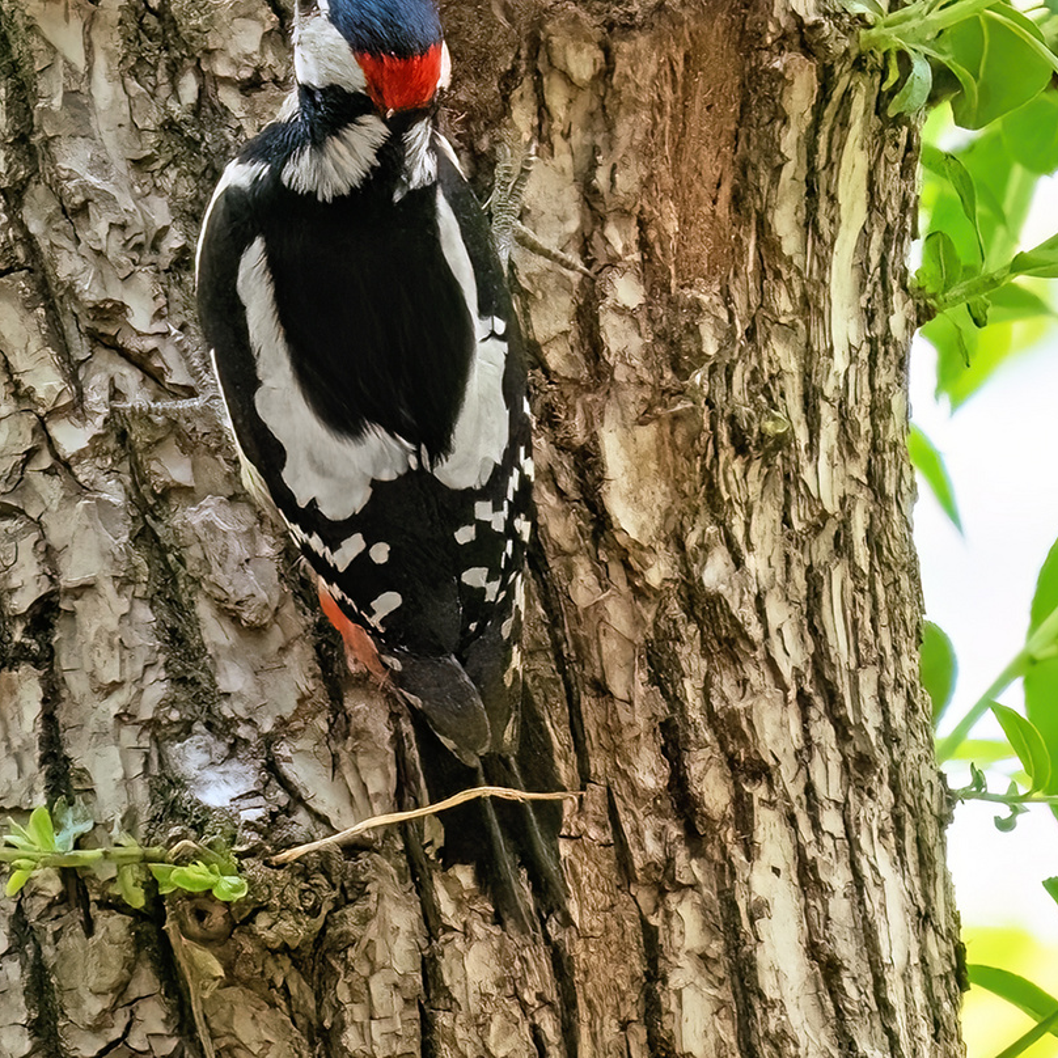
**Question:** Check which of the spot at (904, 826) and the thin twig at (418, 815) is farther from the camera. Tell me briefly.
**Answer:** The spot at (904, 826), by depth.

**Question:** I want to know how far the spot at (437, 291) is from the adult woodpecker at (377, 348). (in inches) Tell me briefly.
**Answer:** roughly 0.9 inches

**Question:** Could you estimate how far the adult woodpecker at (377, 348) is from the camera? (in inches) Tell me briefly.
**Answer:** Close to 20.8 inches.

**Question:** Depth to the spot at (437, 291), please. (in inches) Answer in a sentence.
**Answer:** It's roughly 20.3 inches from the lens.

